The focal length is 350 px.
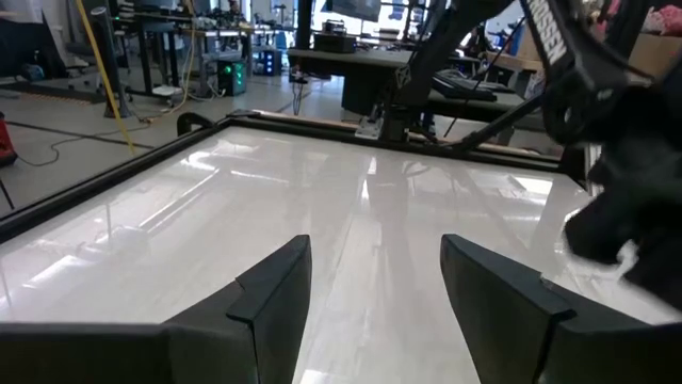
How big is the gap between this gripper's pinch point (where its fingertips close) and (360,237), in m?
0.325

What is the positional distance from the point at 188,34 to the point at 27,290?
14.347 ft

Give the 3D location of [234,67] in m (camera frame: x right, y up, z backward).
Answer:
(-1.329, 1.560, -4.187)

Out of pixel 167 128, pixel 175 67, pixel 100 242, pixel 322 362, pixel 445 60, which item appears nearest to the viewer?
pixel 322 362

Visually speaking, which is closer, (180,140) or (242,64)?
(180,140)

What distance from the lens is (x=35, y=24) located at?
3.580 metres

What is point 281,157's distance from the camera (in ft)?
2.118

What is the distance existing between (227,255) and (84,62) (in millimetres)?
5066

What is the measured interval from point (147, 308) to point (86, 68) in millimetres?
5097

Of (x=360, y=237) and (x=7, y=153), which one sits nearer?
(x=360, y=237)

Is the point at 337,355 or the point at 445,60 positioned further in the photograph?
the point at 445,60

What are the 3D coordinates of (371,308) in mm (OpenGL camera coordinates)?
(25, -105, -321)

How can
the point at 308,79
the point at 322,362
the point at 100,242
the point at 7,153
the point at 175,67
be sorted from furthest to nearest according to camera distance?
the point at 175,67, the point at 7,153, the point at 308,79, the point at 100,242, the point at 322,362

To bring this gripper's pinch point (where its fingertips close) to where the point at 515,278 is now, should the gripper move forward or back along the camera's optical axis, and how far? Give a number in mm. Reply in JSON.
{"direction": "back", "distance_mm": 35}

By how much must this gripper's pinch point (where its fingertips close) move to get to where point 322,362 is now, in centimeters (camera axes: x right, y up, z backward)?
(-2.7, -10.8, -15.3)

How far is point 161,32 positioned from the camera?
3710 mm

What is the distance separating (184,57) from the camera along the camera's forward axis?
4230 millimetres

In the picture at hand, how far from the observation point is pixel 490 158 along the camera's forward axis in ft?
2.402

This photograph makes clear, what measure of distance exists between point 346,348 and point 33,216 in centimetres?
37.4

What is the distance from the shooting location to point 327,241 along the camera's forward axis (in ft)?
1.365

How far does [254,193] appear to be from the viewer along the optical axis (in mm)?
503

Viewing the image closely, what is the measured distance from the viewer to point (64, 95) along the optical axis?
3767 mm

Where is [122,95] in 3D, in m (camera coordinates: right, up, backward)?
(-2.212, 1.000, -3.404)

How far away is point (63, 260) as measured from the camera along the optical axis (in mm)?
328

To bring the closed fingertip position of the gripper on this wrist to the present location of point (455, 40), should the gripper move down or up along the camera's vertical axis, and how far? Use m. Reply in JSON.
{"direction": "up", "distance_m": 0.260}

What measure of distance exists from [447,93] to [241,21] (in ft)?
13.052

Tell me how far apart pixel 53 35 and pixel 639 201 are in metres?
5.114
